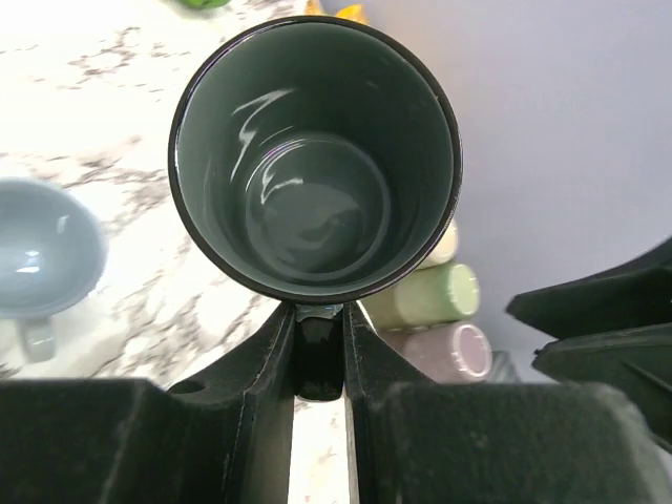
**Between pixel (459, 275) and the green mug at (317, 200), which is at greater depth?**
Pixel (459, 275).

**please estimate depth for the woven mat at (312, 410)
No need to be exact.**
I can't find the woven mat in this picture.

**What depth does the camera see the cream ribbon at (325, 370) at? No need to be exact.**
I can't see the cream ribbon here.

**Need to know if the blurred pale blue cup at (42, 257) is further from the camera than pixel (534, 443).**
Yes.

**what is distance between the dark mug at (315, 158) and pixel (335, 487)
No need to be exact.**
About 430 millimeters.

